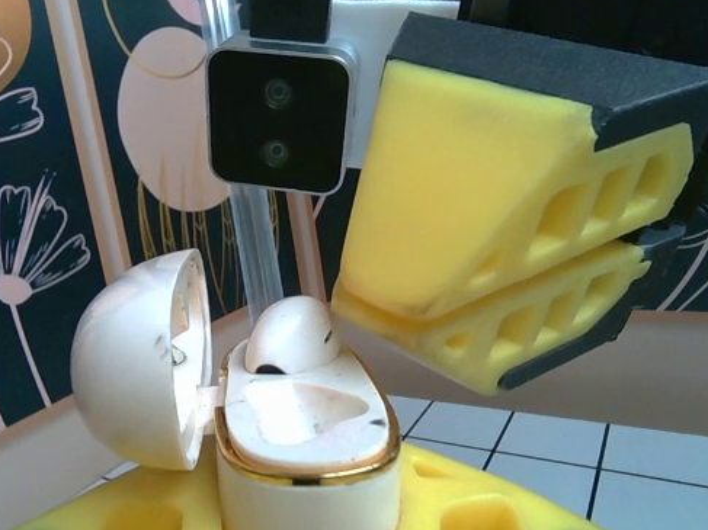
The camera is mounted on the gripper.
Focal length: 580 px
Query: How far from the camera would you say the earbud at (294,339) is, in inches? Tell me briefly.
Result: The earbud at (294,339) has a depth from the camera of 3.4 in.
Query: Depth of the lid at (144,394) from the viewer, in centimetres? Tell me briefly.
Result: Along the camera's viewing axis, the lid at (144,394) is 6.4 cm out.
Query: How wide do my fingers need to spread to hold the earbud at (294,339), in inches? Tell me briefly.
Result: Width-wise, the earbud at (294,339) comes in at 0.6 in.
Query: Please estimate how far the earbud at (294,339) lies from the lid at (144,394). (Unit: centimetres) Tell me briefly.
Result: As the crow flies, the earbud at (294,339) to the lid at (144,394) is 2.8 cm.
